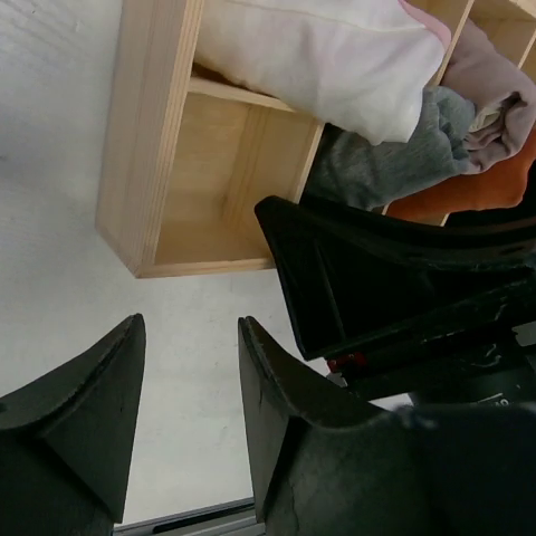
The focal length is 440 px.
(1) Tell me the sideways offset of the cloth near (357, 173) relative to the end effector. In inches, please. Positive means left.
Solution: -3.0
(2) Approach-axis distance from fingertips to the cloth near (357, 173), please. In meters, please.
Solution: 0.090
